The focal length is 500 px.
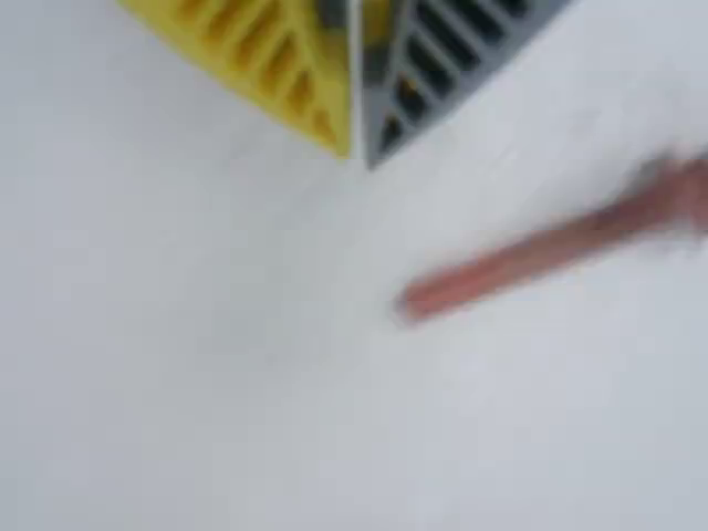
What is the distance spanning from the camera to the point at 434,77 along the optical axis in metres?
0.089

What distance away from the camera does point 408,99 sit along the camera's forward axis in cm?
9.9

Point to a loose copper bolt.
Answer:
[531, 260]
